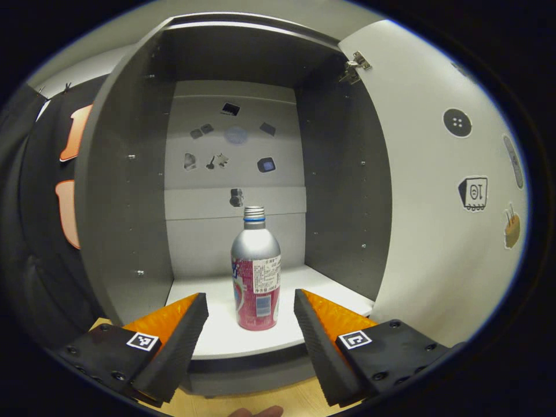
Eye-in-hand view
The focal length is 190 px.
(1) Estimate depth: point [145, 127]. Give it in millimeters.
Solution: 211
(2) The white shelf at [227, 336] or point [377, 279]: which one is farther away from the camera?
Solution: point [377, 279]
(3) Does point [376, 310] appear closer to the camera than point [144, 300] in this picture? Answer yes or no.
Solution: no
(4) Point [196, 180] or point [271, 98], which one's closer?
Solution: point [196, 180]
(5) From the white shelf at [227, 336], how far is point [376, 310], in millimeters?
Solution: 247
